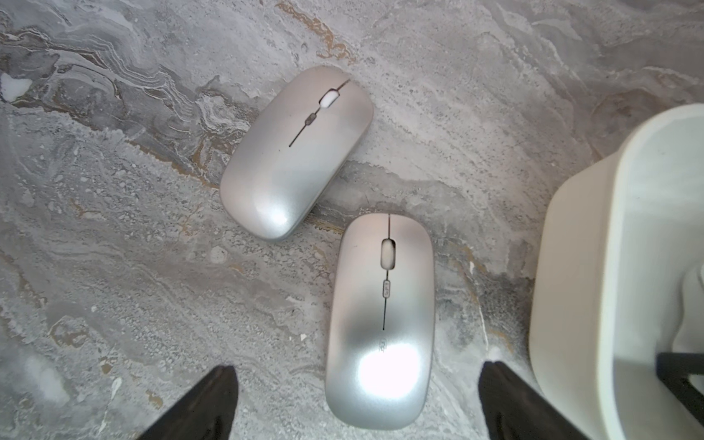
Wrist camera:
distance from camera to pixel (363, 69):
19.4 cm
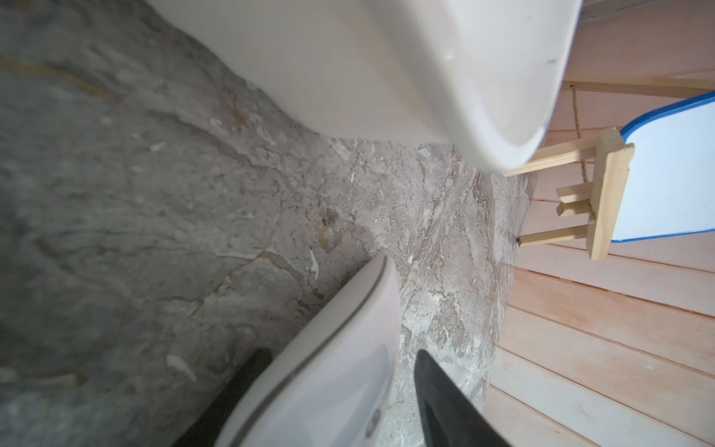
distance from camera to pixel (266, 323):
9.8 cm
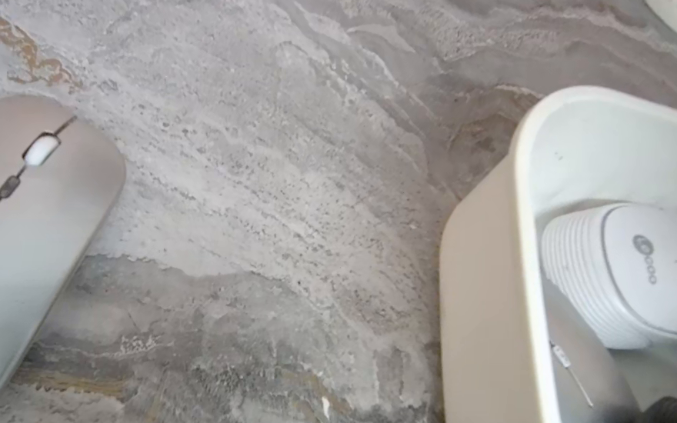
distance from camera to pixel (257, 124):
22.7 cm
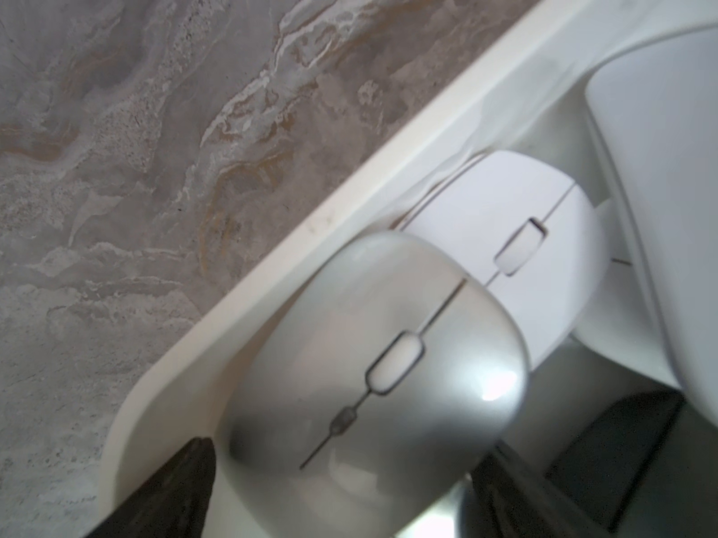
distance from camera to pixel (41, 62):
13.8 cm
